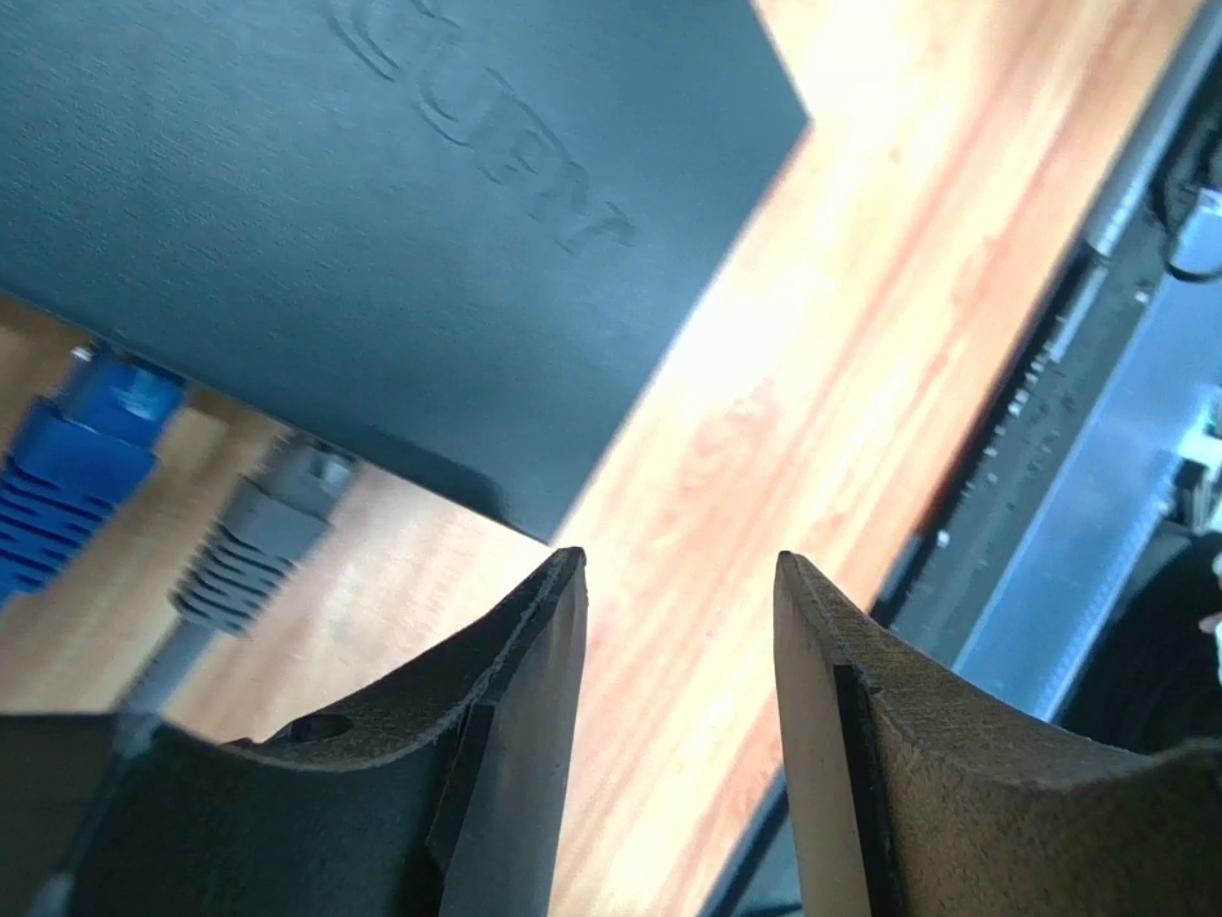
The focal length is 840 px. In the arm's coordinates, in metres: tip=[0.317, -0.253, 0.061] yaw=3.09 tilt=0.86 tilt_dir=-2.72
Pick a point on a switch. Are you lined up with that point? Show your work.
Switch: at (331, 213)
Going straight down, the gripper lands at: (501, 471)
Offset right in the image ~ -0.041 m
Offset up in the image ~ 0.067 m
Image right, in the arm's axes = (cos(yaw), sin(yaw)) = (cos(3.09), sin(3.09)) = (-0.999, 0.052)
Image up, in the arm's axes = (-sin(yaw), cos(yaw)) = (-0.052, -0.999)
Move = offset right * image right + offset up * image up = -0.041 * (-0.999, 0.052) + 0.067 * (-0.052, -0.999) = (0.037, -0.069) m
Target = tip + move = (0.317, -0.253) + (0.037, -0.069) = (0.354, -0.322) m
Distance to move = sqrt(0.037**2 + (-0.069)**2) = 0.078 m
Lined up (within 0.02 m)? 0.078 >= 0.02, so no
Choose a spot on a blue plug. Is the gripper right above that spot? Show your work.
Blue plug: at (80, 455)
Going straight down, the gripper lands at: (501, 471)
Offset right in the image ~ -0.074 m
Offset up in the image ~ 0.042 m
Image right, in the arm's axes = (cos(yaw), sin(yaw)) = (cos(3.09), sin(3.09)) = (-0.999, 0.052)
Image up, in the arm's axes = (-sin(yaw), cos(yaw)) = (-0.052, -0.999)
Move = offset right * image right + offset up * image up = -0.074 * (-0.999, 0.052) + 0.042 * (-0.052, -0.999) = (0.072, -0.046) m
Target = tip + move = (0.317, -0.253) + (0.072, -0.046) = (0.389, -0.299) m
Distance to move = sqrt(0.072**2 + (-0.046)**2) = 0.085 m
Lined up (within 0.02 m)? 0.085 >= 0.02, so no
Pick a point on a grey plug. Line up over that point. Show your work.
Grey plug: at (259, 526)
Going straight down, the gripper lands at: (501, 471)
Offset right in the image ~ -0.056 m
Offset up in the image ~ 0.024 m (measured parallel to the ground, though from here the point appears below the landing spot)
Image right, in the arm's axes = (cos(yaw), sin(yaw)) = (cos(3.09), sin(3.09)) = (-0.999, 0.052)
Image up, in the arm's axes = (-sin(yaw), cos(yaw)) = (-0.052, -0.999)
Move = offset right * image right + offset up * image up = -0.056 * (-0.999, 0.052) + 0.024 * (-0.052, -0.999) = (0.055, -0.027) m
Target = tip + move = (0.317, -0.253) + (0.055, -0.027) = (0.372, -0.280) m
Distance to move = sqrt(0.055**2 + (-0.027)**2) = 0.061 m
Already lined up (within 0.02 m)? 0.061 >= 0.02, so no
